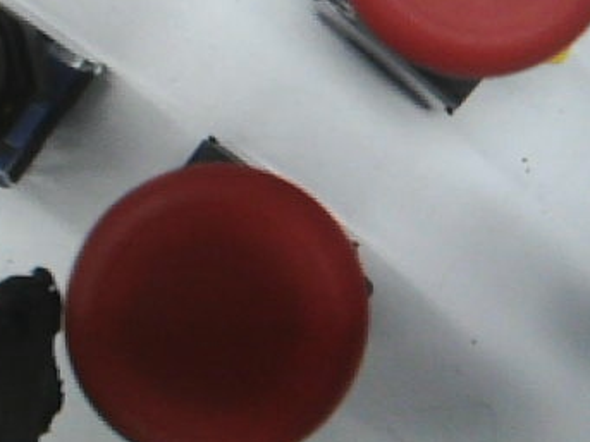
<question>Depth estimate for the spot at pixel 307,208, please. In mm, please.</question>
<answer>108</answer>
<question>what is distance between the spot at pixel 559,121 and the spot at pixel 508,355
In mm, please.</question>
<answer>52</answer>
<question>What's the distance to the spot at pixel 559,121 from the camera position in mm?</question>
<answer>179</answer>
<question>Which has the lower depth value, the spot at pixel 250,141 or the spot at pixel 325,258?</question>
<answer>spot at pixel 325,258</answer>
